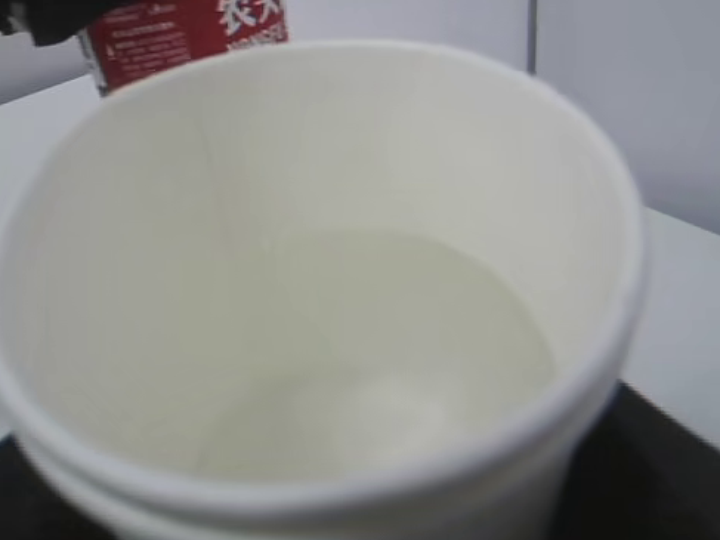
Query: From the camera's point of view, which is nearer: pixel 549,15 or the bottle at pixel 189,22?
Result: bottle at pixel 189,22
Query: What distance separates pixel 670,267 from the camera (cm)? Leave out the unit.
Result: 35
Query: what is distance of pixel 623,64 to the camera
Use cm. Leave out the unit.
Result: 38
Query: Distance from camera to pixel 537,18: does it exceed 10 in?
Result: yes
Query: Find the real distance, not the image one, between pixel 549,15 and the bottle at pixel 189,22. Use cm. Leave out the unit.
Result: 25
